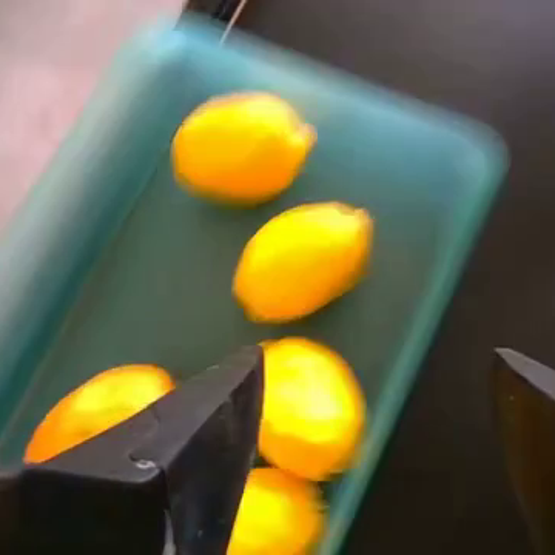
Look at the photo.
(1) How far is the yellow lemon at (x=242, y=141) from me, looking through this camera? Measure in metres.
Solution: About 0.224 m.
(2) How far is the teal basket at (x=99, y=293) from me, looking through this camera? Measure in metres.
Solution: About 0.255 m.
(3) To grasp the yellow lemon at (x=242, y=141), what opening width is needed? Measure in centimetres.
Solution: Best guess: 5.5 cm.
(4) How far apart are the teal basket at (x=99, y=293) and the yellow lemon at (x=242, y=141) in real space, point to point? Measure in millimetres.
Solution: Best guess: 110 mm.
